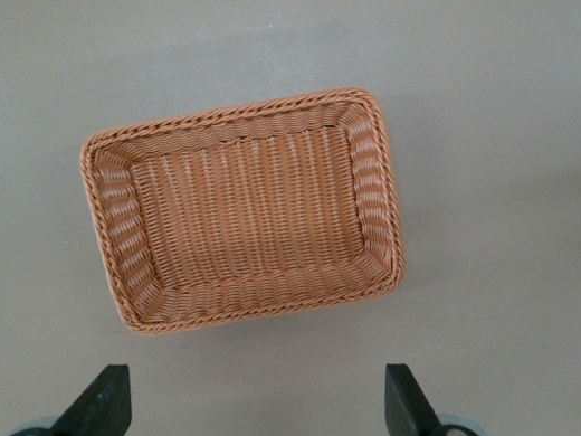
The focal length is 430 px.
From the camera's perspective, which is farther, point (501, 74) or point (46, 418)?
point (46, 418)

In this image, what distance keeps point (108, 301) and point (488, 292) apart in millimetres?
500

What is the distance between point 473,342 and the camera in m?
0.586

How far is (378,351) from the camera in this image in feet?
1.916

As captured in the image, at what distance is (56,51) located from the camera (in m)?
0.511

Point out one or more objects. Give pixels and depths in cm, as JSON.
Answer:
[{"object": "brown basket", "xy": [104, 227], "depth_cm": 48.5}]

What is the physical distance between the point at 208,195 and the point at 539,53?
0.443 m

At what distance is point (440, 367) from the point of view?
1.936ft

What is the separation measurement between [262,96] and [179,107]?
0.335 feet

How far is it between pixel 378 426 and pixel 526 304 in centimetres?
26.0

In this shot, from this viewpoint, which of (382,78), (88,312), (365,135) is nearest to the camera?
(365,135)

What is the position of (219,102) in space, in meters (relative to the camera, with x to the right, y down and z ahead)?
(-0.087, -0.142, 0.527)

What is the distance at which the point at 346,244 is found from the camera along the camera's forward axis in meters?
0.553

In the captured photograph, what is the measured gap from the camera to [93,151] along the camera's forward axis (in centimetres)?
46.9

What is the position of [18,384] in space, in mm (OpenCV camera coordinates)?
(-367, 224, 578)

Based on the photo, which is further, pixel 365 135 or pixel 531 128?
pixel 531 128

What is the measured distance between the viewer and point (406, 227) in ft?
1.831

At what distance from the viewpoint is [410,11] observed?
20.28 inches
